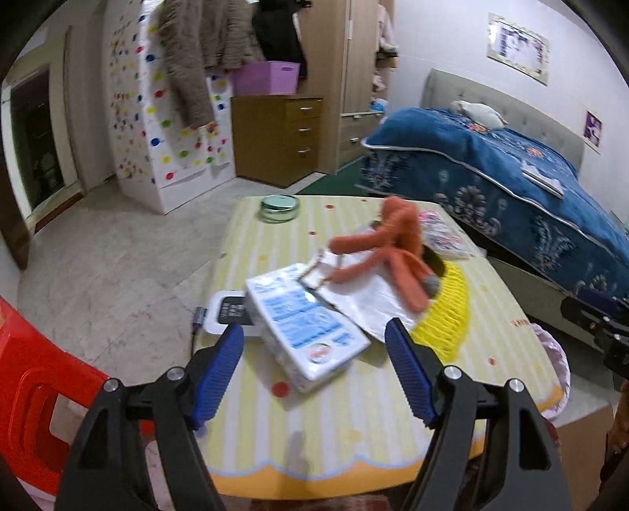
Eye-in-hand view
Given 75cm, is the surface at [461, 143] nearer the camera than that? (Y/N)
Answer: Y
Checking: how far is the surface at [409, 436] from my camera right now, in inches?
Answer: 6.3in
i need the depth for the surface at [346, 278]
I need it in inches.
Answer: 9.0in
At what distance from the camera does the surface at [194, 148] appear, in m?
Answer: 1.195m
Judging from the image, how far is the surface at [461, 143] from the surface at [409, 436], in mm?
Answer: 624mm
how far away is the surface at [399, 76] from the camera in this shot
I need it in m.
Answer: 1.864m
